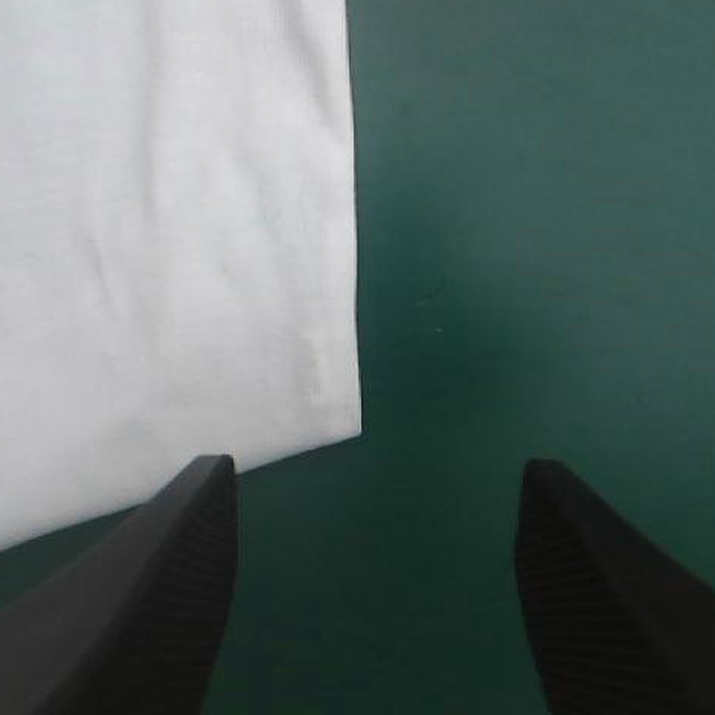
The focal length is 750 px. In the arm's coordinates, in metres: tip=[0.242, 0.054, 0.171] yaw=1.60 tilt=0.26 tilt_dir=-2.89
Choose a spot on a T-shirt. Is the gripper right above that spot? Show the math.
T-shirt: at (113, 212)
Spot straight below the gripper: (390, 395)
Error right in the image ≈ -0.077 m
Error up in the image ≈ 0.048 m
Image right, in the arm's axes = (cos(yaw), sin(yaw)) = (cos(1.60), sin(1.60)) = (-0.029, 1.000)
Image up, in the arm's axes = (-sin(yaw), cos(yaw)) = (-1.000, -0.029)
Move = error right × image right + error up × image up = -0.077 × (-0.029, 1.000) + 0.048 × (-1.000, -0.029) = (-0.046, -0.078) m
New position = tip + move = (0.242, 0.054) + (-0.046, -0.078) = (0.196, -0.024) m
Length of the move = √((-0.046)² + (-0.078)²) = 0.091 m
Lined up (within 0.02 m)? 0.091 ≥ 0.02, so no
